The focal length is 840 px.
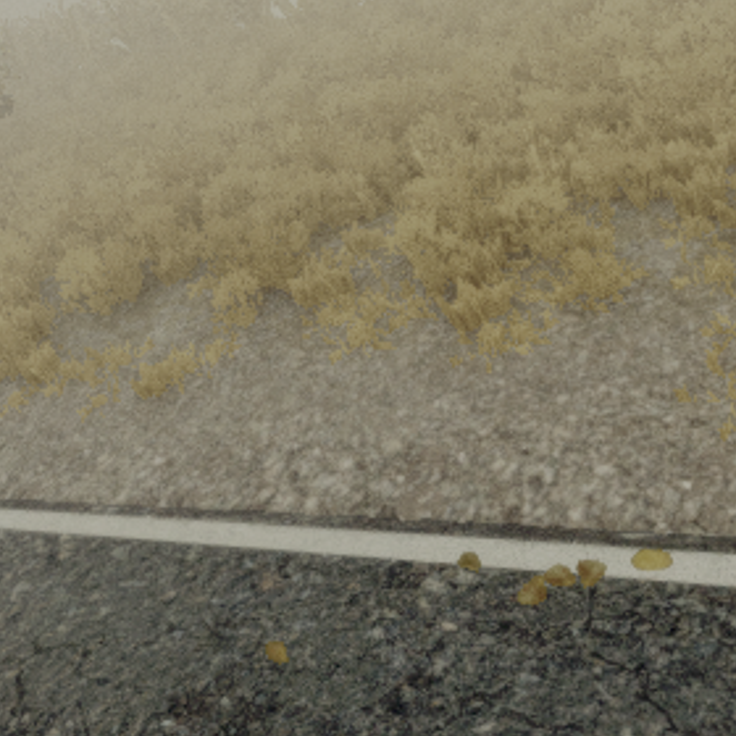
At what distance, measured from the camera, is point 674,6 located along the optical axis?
29.5ft

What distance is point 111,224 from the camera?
9871 millimetres

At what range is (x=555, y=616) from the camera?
12.9 ft

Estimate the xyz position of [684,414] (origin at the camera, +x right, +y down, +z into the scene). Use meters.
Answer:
(1.63, 0.18, 4.73)

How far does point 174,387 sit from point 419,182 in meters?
2.61

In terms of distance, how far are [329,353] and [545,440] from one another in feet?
6.34

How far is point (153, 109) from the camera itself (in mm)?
12887

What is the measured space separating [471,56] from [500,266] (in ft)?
14.0

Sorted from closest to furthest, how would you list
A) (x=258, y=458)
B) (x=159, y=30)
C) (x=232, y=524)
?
(x=232, y=524) < (x=258, y=458) < (x=159, y=30)

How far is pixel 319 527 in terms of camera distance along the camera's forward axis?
4848mm

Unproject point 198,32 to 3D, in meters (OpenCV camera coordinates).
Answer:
(-3.45, -6.77, 15.82)

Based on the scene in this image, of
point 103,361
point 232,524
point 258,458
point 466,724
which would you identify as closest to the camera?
point 466,724

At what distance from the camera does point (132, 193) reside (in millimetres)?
10041

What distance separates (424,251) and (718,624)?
3.90m

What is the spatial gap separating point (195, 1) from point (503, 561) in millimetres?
14617

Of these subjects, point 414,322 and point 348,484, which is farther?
point 414,322

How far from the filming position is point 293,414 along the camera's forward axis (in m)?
5.93

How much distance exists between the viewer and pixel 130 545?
5248 millimetres

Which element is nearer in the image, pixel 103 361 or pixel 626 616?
pixel 626 616

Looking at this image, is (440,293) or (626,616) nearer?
(626,616)

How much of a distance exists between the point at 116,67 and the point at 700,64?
13.7m

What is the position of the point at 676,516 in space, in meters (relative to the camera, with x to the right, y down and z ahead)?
(1.38, 0.62, 4.25)

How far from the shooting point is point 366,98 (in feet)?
30.1
